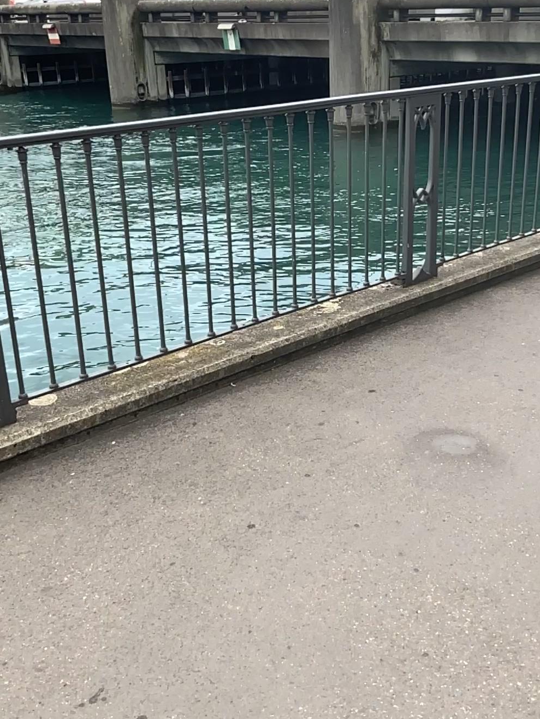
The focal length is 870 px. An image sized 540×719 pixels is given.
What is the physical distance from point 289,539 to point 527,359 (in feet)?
5.81

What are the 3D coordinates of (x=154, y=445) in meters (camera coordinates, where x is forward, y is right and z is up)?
(3.30, -0.43, -0.32)

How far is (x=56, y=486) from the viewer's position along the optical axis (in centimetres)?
305

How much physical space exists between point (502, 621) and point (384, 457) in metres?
0.94

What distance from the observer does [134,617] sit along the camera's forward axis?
238cm

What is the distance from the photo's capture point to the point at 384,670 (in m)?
2.15

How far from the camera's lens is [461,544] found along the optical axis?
2.62m

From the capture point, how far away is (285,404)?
3.58m

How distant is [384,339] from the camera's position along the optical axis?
13.9 feet

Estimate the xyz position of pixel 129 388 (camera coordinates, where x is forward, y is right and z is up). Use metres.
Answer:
(3.62, -0.57, -0.12)

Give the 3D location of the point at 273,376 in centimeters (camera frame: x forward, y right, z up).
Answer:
(387, 2, -7)

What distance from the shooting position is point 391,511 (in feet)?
9.23

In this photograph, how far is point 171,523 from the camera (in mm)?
2800

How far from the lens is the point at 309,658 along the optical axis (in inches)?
86.7
